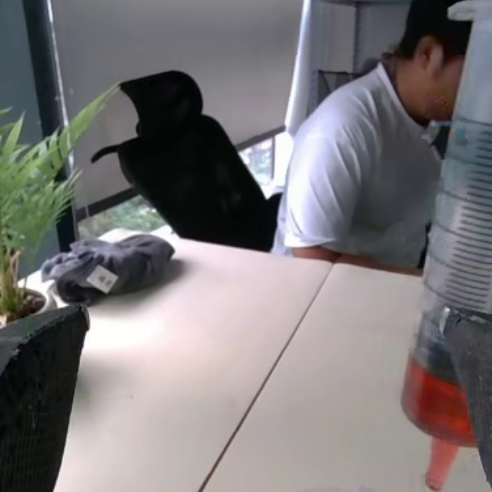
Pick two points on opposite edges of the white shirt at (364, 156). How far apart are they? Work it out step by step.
Physical size ~ 36.5 cm
Edges: (349, 253), (380, 65)
Apparent size = sqrt((380 - 349)**2 + (253 - 65)**2) = 191 px
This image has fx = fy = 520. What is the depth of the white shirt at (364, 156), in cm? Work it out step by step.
Depth = focal length * physical size / apparent size = 520 * 36.5 / 191 = 99.4 cm
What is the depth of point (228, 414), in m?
0.459
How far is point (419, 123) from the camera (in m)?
0.984
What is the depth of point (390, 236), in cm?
105.0
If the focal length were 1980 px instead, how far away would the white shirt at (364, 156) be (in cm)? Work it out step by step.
Depth = focal length * physical size / apparent size = 1980 * 36.5 / 191 = 378.4 cm
